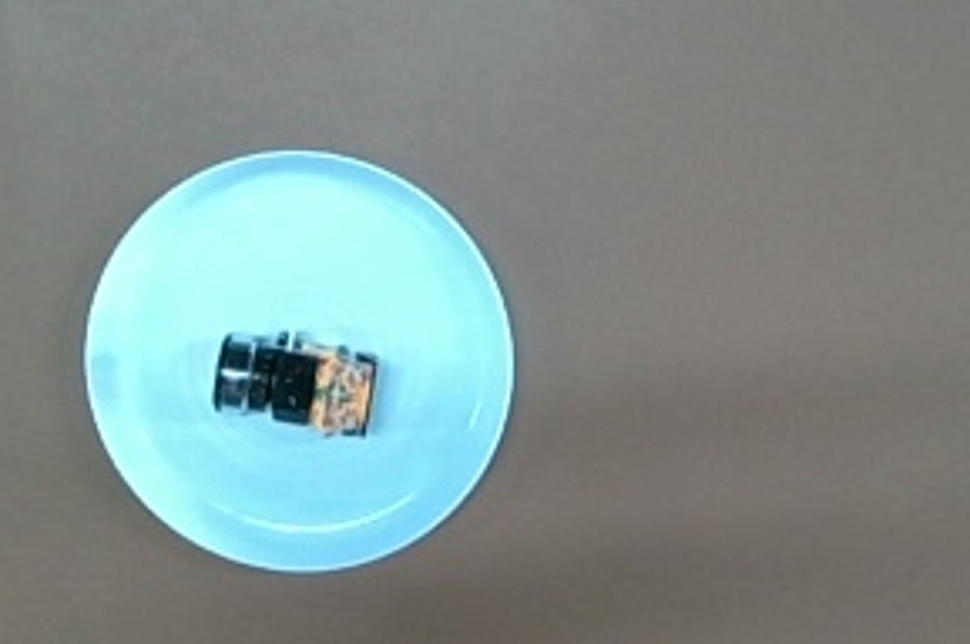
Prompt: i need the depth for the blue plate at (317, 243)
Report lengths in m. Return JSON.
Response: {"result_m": 0.565}

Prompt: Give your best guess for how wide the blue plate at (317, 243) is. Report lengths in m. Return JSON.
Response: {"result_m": 0.182}

